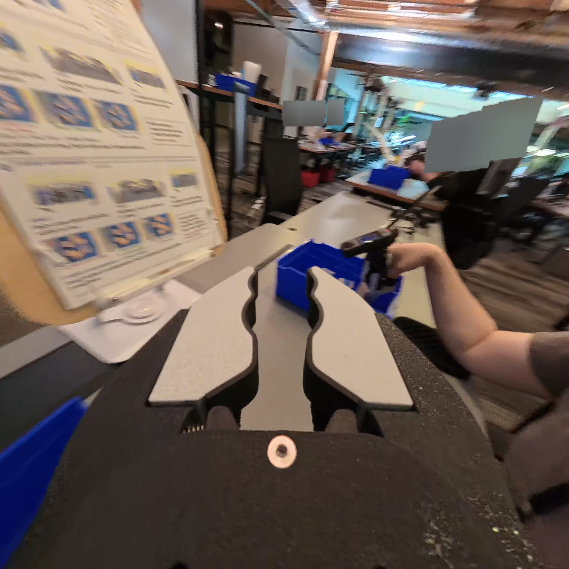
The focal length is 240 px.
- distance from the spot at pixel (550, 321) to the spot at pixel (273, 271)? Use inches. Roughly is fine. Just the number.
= 118
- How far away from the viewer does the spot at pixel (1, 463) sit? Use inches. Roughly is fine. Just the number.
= 8
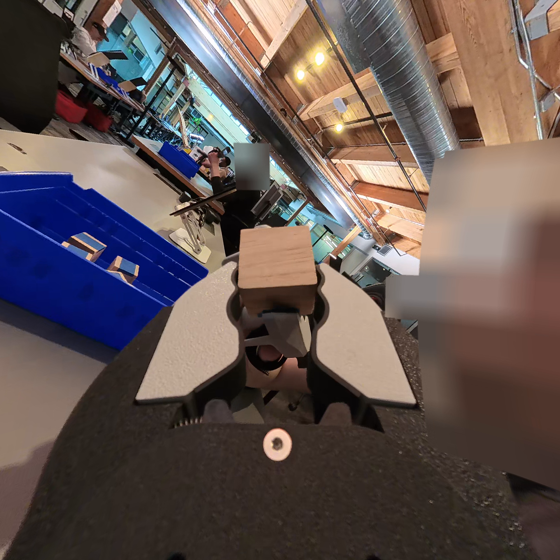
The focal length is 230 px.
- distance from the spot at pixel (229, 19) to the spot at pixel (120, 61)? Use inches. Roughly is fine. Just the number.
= 93
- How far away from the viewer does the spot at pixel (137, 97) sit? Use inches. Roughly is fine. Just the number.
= 185
